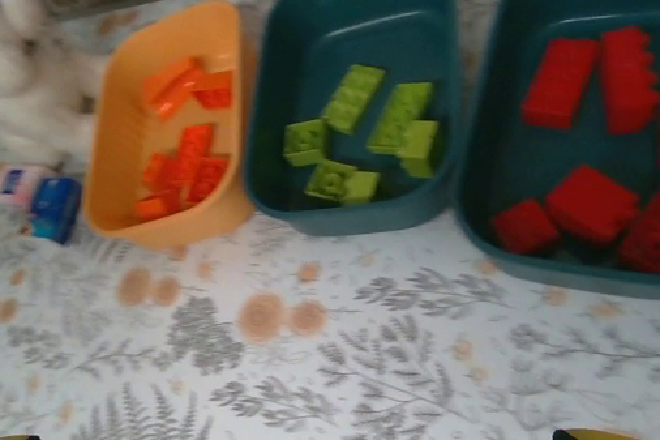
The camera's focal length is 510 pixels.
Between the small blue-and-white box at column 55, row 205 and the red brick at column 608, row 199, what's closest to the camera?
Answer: The red brick, by the look of it.
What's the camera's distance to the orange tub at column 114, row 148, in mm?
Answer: About 511 mm.
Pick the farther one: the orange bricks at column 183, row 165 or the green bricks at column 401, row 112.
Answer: It would be the orange bricks.
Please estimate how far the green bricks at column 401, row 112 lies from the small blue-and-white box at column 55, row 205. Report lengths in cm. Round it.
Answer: ~37 cm
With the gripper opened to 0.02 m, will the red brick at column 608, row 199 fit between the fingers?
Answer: No.
